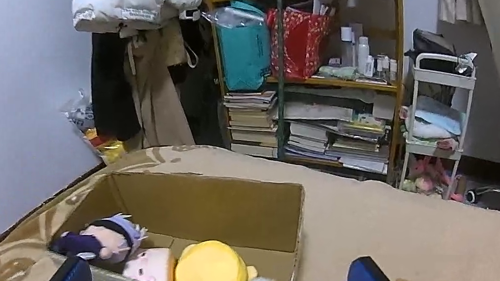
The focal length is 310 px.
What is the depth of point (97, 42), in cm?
104.0
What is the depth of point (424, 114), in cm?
79.1
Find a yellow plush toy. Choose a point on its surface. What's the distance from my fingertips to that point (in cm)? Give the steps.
Where the fingertips would meet: pixel (222, 255), depth ≈ 12.9 cm
Yellow plush toy: pixel (211, 267), depth ≈ 31.0 cm
Ahead = object depth − fingertip depth = 31.0 − 12.9 = 18.1 cm
Right of the fingertips ≈ -1.0 cm
Down from the fingertips ≈ 6.5 cm
Distance = √(ahead² + right² + down²) = √(18.1² + (-1.0)² + 6.5²) = 19.3 cm
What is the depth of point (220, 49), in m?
1.080
